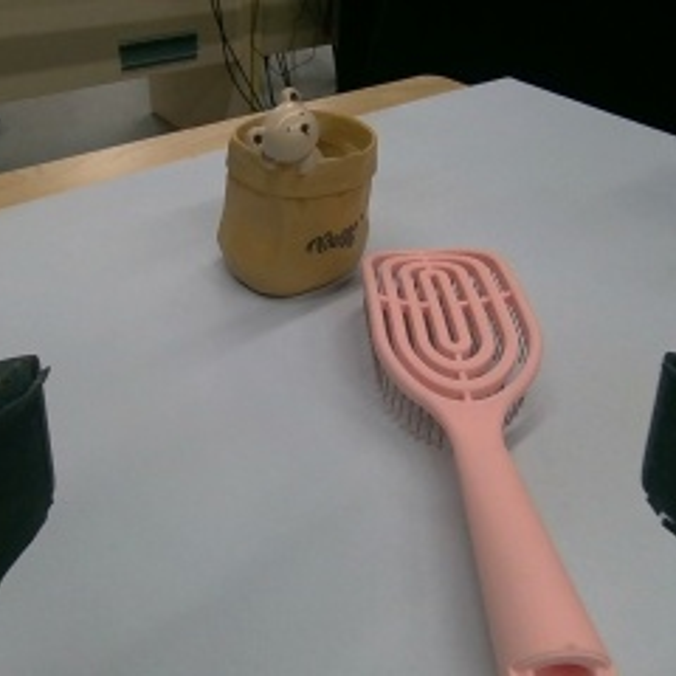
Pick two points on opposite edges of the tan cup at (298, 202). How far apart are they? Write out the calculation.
True span ≈ 7.6 cm
Opposite edges: (225, 194), (368, 211)
Apparent span = √((368 - 225)² + (211 - 194)²) = 144 px
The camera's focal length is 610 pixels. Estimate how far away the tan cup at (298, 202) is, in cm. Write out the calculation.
Distance = focal length × true span / apparent span = 610 × 7.6 / 144 = 32.2 cm
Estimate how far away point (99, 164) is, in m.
0.50
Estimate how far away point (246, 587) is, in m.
0.21
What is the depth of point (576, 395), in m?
0.29
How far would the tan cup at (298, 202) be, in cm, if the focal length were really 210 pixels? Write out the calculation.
Distance = focal length × true span / apparent span = 210 × 7.6 / 144 = 11.1 cm
